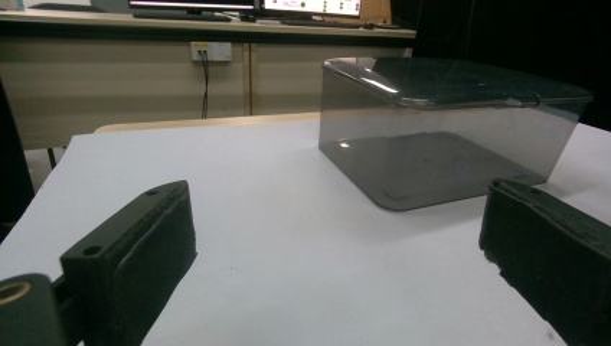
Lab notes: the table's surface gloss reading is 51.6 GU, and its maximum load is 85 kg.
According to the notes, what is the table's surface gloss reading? 51.6 GU
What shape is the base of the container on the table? Its base is a rectangle with rounded corners.
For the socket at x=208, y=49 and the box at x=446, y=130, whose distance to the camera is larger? The farther one is the socket.
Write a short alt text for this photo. A see-through plastic box with a lid sits on a table in front of two dark gripper fingers.
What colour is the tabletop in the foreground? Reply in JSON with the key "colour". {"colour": "white"}
